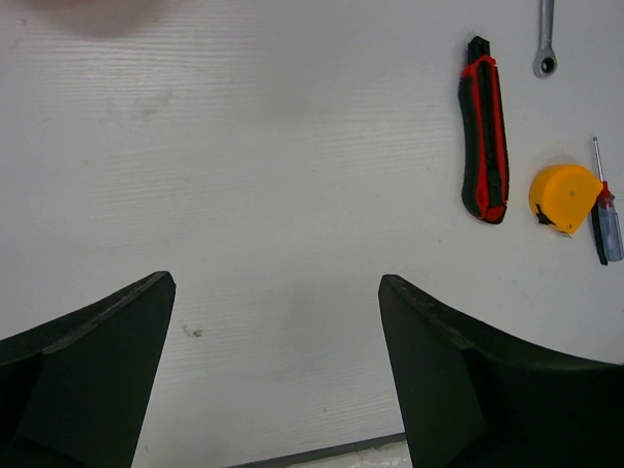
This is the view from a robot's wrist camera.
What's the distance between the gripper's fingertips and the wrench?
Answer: 14.1 inches
